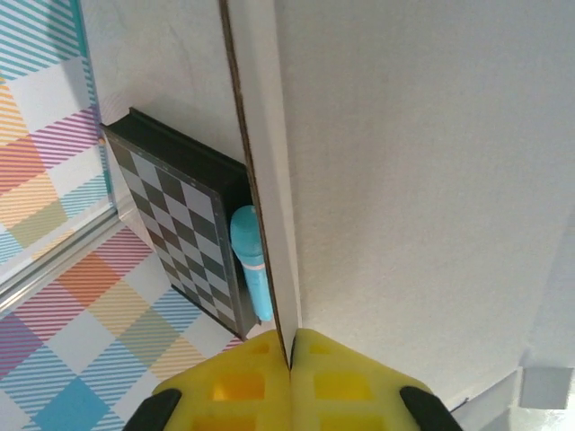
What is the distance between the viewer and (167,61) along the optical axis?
31.5 cm

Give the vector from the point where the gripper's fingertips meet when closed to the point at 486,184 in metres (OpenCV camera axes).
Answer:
(0.062, -0.045, 0.017)

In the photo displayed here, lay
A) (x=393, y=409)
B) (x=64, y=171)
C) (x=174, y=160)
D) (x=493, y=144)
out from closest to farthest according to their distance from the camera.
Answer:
(x=393, y=409)
(x=493, y=144)
(x=174, y=160)
(x=64, y=171)

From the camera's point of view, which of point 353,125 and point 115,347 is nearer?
point 353,125

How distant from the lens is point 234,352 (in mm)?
77

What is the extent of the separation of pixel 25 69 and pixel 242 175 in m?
0.277

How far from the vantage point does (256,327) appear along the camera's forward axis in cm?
62.8

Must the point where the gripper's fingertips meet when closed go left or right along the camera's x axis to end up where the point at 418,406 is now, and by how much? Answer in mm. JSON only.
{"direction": "right", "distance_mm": 21}

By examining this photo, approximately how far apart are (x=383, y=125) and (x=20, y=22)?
42.1cm

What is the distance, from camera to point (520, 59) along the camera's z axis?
9.4 centimetres

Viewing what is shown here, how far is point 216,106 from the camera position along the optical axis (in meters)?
0.313

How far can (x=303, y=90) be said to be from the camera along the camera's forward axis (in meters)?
0.074

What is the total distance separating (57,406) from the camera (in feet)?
2.044

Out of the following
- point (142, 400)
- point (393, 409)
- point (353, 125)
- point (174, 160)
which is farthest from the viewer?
point (142, 400)

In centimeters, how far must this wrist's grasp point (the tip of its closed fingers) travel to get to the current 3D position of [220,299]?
44.5

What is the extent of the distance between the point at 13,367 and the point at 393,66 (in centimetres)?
80.6

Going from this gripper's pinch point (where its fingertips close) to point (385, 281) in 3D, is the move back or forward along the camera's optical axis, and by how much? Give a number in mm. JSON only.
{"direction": "forward", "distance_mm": 18}

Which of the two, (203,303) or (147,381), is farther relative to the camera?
(147,381)

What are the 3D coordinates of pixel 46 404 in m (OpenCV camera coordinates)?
(-0.420, 0.333, 0.619)

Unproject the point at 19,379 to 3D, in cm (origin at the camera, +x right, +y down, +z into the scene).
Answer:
(-46.9, 28.9, 62.2)

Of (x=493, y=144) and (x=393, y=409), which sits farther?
(x=493, y=144)

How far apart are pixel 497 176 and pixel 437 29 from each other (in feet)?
0.176

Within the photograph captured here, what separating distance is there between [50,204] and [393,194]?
2.151ft

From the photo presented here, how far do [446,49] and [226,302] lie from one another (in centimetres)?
47.3

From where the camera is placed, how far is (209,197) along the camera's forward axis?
33.9 centimetres

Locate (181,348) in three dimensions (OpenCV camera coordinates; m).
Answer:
(-0.212, 0.273, 0.727)

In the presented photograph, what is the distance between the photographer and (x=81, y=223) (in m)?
0.720
